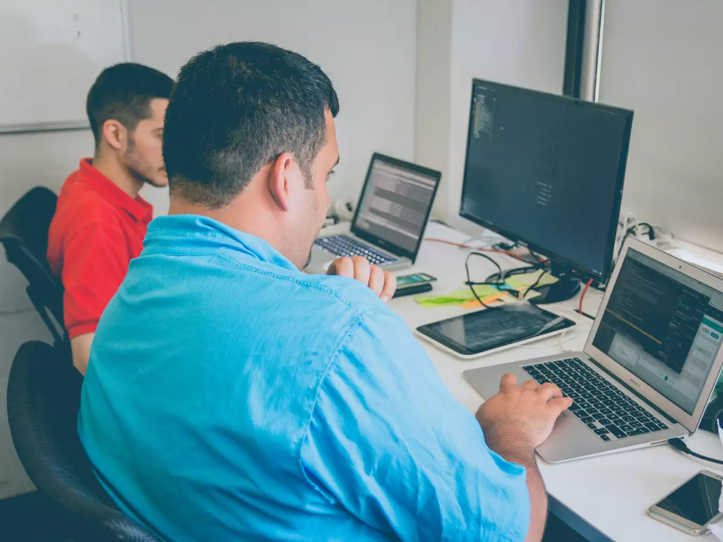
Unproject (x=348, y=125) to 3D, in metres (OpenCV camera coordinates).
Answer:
(-0.05, -0.54, 2.50)

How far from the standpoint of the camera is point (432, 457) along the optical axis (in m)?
0.78

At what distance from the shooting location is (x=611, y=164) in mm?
1470

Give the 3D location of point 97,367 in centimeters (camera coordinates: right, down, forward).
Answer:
(-34, 13, 88)

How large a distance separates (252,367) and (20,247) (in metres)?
0.97

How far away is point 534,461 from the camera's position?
3.37 ft

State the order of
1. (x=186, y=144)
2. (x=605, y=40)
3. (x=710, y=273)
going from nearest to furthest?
(x=186, y=144)
(x=710, y=273)
(x=605, y=40)

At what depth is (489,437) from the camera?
1.11 m

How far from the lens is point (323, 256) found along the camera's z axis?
2.10m

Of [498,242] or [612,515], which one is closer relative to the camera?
[612,515]

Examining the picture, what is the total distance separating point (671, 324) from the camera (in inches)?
47.1

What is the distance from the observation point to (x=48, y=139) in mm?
2033

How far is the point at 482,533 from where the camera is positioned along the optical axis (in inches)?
32.2

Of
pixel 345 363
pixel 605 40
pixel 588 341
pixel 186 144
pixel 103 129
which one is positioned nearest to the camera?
pixel 345 363

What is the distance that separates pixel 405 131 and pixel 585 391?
156 cm

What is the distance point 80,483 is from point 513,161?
1.36 metres

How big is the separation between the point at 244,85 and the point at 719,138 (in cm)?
138

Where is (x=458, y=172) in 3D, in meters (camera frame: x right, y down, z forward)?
(0.35, -0.36, 2.48)

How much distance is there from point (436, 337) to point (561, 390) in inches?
13.3

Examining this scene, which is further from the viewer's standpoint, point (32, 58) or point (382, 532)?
point (32, 58)

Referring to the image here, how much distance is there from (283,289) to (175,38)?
1623mm

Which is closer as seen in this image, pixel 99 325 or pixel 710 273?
pixel 99 325

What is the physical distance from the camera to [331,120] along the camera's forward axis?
104 centimetres
